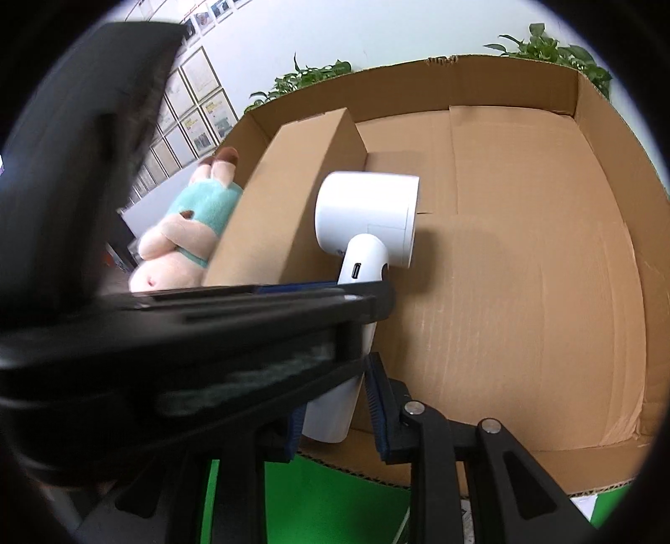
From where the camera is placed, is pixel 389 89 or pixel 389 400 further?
pixel 389 89

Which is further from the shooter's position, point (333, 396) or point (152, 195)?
point (152, 195)

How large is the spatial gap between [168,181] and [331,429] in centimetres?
224.2

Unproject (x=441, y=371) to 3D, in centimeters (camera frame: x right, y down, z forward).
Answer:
(6.5, 5.1, 14.6)

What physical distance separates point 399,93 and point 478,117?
98 millimetres

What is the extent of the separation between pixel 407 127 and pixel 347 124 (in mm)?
87

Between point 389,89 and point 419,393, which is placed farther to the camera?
point 389,89

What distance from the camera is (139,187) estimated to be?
1771 mm

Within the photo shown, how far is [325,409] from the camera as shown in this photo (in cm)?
9.8

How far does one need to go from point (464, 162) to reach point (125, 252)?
11.715ft

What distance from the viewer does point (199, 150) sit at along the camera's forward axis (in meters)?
1.335

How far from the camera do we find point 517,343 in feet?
0.431

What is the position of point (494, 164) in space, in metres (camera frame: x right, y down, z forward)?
(0.144, -0.115, 0.184)

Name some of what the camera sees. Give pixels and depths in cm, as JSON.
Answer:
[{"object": "smaller carton", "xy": [289, 209], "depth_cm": 16.8}]

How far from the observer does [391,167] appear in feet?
0.758

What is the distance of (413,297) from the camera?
0.173 meters

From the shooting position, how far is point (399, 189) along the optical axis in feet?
0.419

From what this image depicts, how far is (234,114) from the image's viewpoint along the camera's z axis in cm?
109.3
